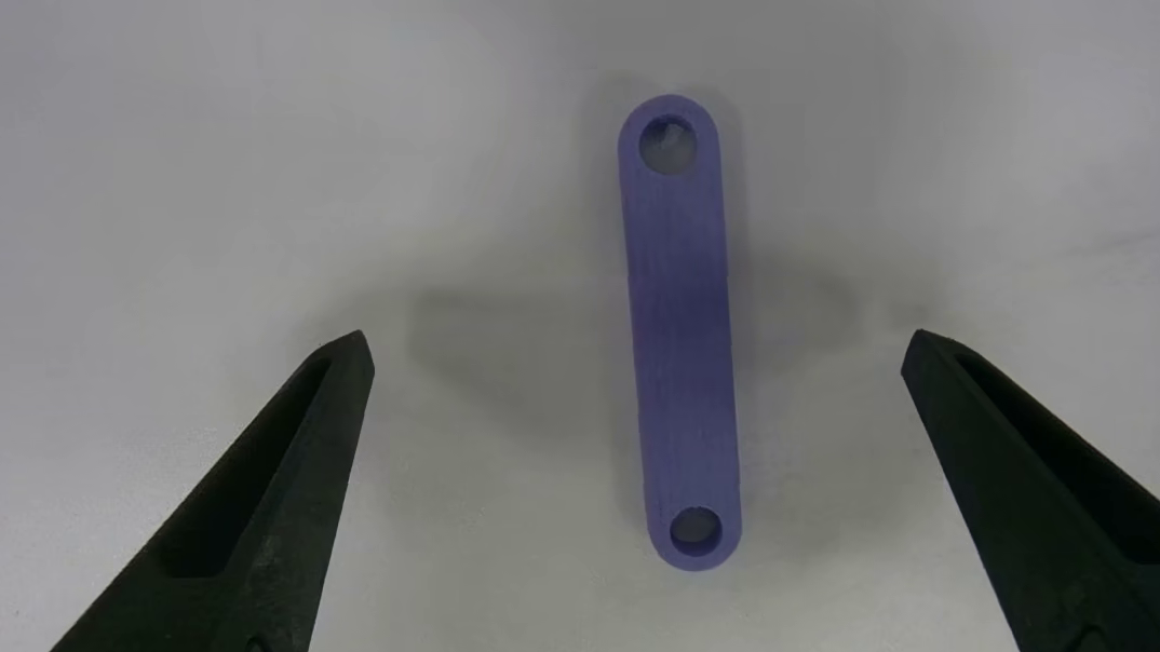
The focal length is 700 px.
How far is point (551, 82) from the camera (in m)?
0.128
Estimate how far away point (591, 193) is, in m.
0.131
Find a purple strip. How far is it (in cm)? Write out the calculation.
Position in the image: (680, 345)
Endpoints: (664, 95), (700, 570)
Size in pixels = sqrt((700 - 664)^2 + (570 - 95)^2) = 476 px
Actual size ≈ 8.8 cm
Distance = focal length * actual size / size in pixels = 700 * 8.8 / 476 = 12.9 cm
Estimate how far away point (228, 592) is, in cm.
7.3
